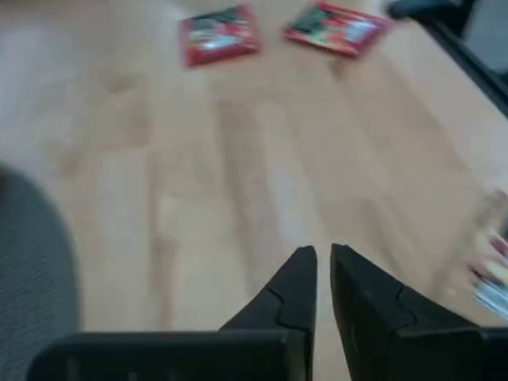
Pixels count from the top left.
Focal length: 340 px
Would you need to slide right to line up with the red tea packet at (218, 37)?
No
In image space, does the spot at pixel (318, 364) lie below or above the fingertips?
Below
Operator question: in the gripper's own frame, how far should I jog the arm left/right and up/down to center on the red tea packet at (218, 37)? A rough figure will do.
Left 7 centimetres / up 8 centimetres
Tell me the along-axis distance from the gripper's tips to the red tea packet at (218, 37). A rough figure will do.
23 centimetres
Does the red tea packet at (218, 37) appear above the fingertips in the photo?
Yes
